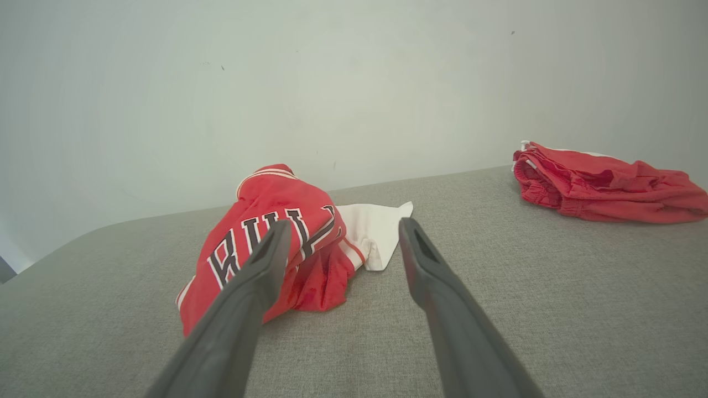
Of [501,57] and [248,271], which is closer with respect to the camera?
[248,271]

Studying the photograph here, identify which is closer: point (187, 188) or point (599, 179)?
point (599, 179)

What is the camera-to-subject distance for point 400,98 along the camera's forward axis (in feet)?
1.87

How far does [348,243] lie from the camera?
271mm

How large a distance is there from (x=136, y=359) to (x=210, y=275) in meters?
0.12

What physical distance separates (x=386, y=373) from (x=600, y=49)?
2.310ft

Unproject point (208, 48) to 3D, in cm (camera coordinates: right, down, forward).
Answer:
(-30.7, -35.9, 55.7)

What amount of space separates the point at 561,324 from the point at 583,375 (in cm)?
3.7

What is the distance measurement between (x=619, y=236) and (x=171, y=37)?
0.81m

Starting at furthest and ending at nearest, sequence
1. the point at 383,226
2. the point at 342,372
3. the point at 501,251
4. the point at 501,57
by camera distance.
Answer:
1. the point at 501,57
2. the point at 383,226
3. the point at 501,251
4. the point at 342,372

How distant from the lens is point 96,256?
0.41m

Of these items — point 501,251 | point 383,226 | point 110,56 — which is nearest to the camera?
point 501,251

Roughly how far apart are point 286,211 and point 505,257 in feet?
0.68

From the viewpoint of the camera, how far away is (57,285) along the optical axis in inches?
14.15

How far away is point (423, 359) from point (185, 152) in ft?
2.35

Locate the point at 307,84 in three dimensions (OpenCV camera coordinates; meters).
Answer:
(-0.099, -0.287, 0.573)

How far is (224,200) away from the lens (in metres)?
0.71

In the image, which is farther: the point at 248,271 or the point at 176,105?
the point at 176,105

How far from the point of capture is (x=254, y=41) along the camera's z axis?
54.5cm

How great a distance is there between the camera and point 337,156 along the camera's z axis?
25.13 inches

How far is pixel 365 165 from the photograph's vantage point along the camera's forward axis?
2.108 feet

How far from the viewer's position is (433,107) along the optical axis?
0.57 m

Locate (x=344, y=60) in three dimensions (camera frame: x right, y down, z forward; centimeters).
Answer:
(-2.0, -32.4, 54.8)
